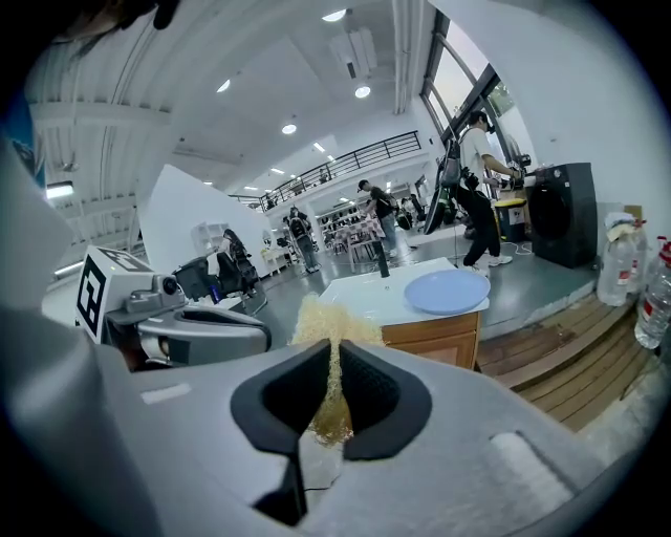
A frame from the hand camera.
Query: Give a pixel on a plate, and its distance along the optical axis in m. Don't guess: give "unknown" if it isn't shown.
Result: (448, 291), 0.43 m
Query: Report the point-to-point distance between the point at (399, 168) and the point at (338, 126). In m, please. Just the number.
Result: 2.51
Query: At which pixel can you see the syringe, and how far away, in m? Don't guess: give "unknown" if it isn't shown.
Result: unknown
